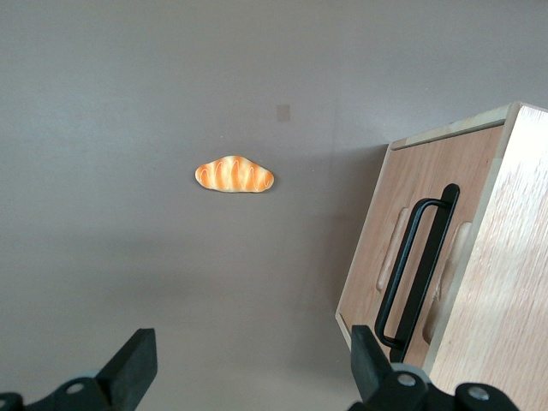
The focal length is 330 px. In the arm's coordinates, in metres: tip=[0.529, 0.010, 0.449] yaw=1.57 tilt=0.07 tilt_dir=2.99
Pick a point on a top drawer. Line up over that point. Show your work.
Top drawer: pixel (402, 257)
Spot straight below the gripper: (266, 214)
Error right in the picture ≈ 0.148 m
Error up in the picture ≈ -0.018 m
Picture right, in the arm's axes = (cos(yaw), sin(yaw)) = (cos(1.57), sin(1.57)) = (0.001, 1.000)
Picture up, in the arm's axes = (-sin(yaw), cos(yaw)) = (-1.000, 0.001)
Move = error right × picture right + error up × picture up = 0.148 × (0.001, 1.000) + (-0.018) × (-1.000, 0.001) = (0.018, 0.148) m
New position = tip + move = (0.529, 0.010) + (0.018, 0.148) = (0.547, 0.158) m
Distance to move = √(0.018² + 0.148²) = 0.149 m
Lined up to begin with (within 0.02 m)? 0.149 ≥ 0.02, so no
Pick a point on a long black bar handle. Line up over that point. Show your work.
Long black bar handle: pixel (418, 266)
Spot straight below the gripper: (266, 214)
Error right in the picture ≈ 0.172 m
Error up in the picture ≈ -0.033 m
Picture right, in the arm's axes = (cos(yaw), sin(yaw)) = (cos(1.57), sin(1.57)) = (0.001, 1.000)
Picture up, in the arm's axes = (-sin(yaw), cos(yaw)) = (-1.000, 0.001)
Move = error right × picture right + error up × picture up = 0.172 × (0.001, 1.000) + (-0.033) × (-1.000, 0.001) = (0.033, 0.172) m
New position = tip + move = (0.529, 0.010) + (0.033, 0.172) = (0.562, 0.182) m
Distance to move = √(0.033² + 0.172²) = 0.175 m
Lined up to begin with (within 0.02 m)? 0.175 ≥ 0.02, so no
